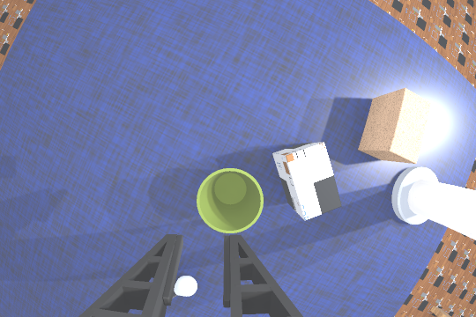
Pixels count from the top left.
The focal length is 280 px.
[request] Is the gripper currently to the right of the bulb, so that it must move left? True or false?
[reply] True.
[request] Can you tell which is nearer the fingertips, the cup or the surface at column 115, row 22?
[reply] The answer is the cup.
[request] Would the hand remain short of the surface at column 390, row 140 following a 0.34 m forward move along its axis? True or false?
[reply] False.
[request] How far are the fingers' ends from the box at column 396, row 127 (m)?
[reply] roughly 0.275 m
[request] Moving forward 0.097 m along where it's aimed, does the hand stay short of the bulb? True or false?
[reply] True.
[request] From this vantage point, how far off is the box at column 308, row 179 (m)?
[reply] About 0.276 m.
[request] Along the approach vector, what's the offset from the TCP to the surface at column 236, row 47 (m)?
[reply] That'd be 0.305 m.
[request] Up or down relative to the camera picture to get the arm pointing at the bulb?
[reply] Down, toward the bulb.
